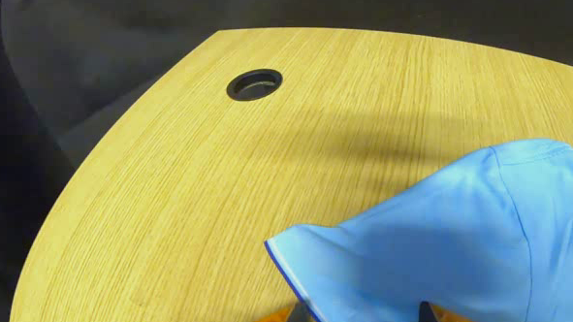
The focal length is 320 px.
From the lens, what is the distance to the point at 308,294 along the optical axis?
150 millimetres

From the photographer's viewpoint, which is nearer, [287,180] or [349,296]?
[349,296]

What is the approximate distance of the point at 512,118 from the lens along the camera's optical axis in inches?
8.39

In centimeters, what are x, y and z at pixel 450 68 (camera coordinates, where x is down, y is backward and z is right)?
(-11.2, -27.3, 16.1)

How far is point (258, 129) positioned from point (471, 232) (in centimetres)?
18.7

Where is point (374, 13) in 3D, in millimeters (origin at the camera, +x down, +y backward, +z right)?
(-194, -307, 89)

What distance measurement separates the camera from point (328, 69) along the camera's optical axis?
30.3cm

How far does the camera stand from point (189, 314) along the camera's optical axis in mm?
168

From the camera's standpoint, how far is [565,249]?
0.406ft

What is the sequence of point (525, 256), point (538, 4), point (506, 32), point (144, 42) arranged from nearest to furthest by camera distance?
point (525, 256) < point (538, 4) < point (506, 32) < point (144, 42)

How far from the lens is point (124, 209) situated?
0.780 ft

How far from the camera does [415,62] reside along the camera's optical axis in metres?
0.287

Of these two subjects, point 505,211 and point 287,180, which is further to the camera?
point 287,180

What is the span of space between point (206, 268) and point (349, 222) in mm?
99

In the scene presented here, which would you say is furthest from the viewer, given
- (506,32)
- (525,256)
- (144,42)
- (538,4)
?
(144,42)

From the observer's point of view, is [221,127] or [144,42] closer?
[221,127]

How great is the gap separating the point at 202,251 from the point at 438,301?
15.0cm

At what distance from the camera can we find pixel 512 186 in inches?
6.29

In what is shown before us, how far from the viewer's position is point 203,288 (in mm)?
177

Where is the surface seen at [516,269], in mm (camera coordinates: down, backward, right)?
(70, -129, 126)

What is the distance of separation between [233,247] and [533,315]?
7.40 inches

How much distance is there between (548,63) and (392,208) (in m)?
0.301

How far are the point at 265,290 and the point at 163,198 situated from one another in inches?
4.75
